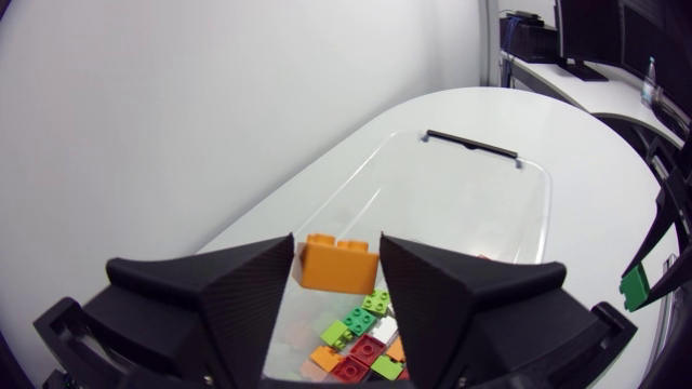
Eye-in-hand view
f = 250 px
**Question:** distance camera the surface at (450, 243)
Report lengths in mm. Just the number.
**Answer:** 331

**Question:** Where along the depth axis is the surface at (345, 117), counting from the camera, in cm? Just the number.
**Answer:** 61.2

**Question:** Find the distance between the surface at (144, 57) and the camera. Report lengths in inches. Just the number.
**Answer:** 10.3

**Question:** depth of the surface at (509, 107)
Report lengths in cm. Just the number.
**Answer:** 57.3

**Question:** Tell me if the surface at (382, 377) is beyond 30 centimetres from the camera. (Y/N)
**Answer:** N.

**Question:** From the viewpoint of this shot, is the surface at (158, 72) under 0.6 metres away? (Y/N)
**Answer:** Y.

